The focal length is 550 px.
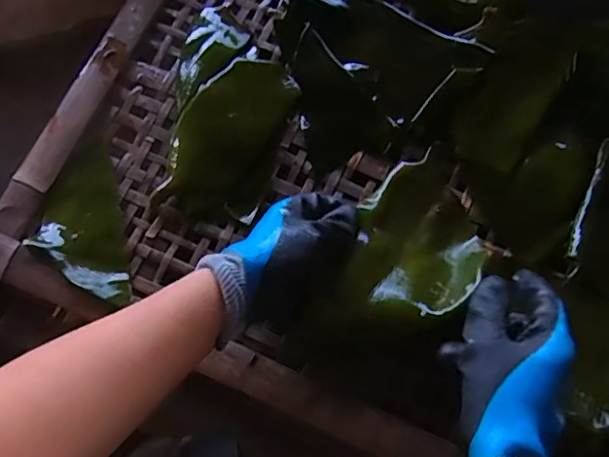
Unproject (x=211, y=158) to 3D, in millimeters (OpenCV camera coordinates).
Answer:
(-86, -65, 509)

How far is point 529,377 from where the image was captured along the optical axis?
1.153 feet

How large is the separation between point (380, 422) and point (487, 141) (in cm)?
28.0

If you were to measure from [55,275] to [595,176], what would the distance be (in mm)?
503

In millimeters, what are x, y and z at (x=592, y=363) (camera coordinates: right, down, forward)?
(246, 115, 469)

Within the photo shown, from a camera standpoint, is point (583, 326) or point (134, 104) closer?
point (583, 326)

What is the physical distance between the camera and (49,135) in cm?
53.1

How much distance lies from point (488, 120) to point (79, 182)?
1.307 feet

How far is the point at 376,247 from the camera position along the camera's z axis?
47.8cm

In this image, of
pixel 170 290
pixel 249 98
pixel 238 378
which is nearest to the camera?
pixel 170 290

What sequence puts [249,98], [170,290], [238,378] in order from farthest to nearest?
1. [249,98]
2. [238,378]
3. [170,290]

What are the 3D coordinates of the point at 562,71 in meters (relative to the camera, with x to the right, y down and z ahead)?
(0.254, -0.154, 0.539)

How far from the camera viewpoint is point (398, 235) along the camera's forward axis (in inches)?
19.39

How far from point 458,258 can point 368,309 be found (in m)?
0.099

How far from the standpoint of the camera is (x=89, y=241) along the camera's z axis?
0.506 metres

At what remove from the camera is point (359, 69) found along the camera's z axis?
1.772 ft

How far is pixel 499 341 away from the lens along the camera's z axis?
1.210 ft

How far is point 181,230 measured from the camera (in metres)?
0.511

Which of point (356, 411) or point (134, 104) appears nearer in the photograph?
point (356, 411)

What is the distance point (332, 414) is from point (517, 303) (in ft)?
0.594

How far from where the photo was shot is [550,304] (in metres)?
0.397

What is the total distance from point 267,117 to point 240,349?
218 millimetres
